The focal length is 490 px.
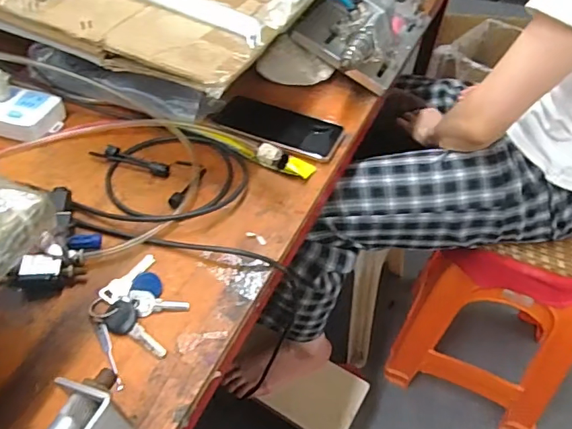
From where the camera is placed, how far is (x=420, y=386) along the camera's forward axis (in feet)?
3.73

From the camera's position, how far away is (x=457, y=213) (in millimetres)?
694

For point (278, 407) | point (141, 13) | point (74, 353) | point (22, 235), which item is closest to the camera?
point (22, 235)

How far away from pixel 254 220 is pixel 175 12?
0.26 meters

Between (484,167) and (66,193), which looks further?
(484,167)

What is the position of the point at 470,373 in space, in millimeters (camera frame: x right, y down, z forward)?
(386, 333, 1025)

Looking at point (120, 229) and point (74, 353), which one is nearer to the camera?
point (74, 353)

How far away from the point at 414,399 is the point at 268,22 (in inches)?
35.82

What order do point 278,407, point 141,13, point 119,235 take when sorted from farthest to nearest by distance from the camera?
1. point 278,407
2. point 141,13
3. point 119,235

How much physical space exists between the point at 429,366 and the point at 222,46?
0.83 m

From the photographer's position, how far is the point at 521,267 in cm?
81.2

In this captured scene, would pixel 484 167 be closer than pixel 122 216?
No

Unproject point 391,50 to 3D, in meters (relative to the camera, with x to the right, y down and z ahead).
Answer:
(0.158, -0.244, 0.729)

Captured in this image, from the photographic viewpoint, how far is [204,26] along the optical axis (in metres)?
0.56

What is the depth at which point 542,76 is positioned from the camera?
1.912 ft

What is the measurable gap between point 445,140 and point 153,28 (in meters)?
0.45

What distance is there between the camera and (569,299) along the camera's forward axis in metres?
0.81

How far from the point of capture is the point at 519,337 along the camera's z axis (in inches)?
48.53

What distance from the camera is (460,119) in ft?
2.17

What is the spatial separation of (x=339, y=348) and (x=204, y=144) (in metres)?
0.73

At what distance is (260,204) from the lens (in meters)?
0.56

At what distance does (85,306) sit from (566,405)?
1113 millimetres

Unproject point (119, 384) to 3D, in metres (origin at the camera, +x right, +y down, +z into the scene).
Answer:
(-0.136, 0.139, 0.400)
